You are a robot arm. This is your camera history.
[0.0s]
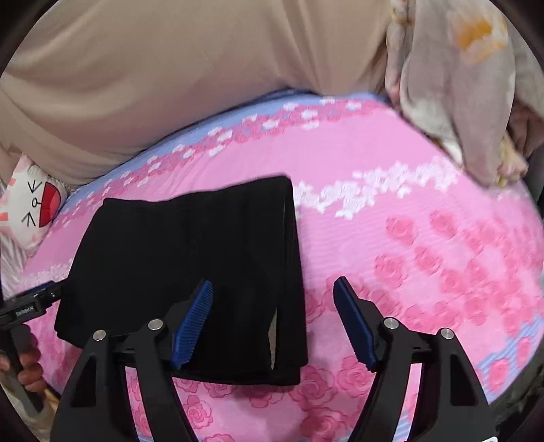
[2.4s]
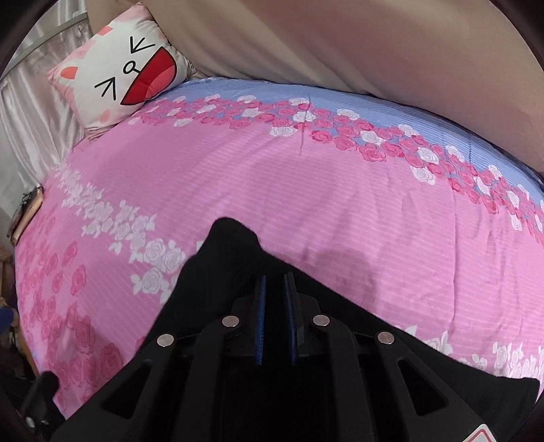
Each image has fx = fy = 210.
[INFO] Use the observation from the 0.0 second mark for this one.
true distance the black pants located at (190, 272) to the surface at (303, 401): 6.0 in
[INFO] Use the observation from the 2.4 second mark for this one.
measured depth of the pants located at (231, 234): 6.5 in
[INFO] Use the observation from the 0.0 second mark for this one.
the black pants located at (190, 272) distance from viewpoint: 7.4 in
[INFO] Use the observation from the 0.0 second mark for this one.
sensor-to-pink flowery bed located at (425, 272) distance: 6.7 in
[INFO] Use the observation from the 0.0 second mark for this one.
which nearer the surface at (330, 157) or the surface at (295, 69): the surface at (330, 157)
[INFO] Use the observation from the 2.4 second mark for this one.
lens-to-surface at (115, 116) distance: 15.0 in
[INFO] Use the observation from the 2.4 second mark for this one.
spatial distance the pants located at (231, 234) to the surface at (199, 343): 4.3 in
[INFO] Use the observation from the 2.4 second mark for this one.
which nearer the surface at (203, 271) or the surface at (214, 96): the surface at (203, 271)
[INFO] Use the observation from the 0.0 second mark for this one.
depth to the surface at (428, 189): 9.2 in
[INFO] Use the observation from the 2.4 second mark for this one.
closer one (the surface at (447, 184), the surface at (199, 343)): the surface at (199, 343)
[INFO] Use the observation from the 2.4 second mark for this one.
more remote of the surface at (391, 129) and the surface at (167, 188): the surface at (391, 129)
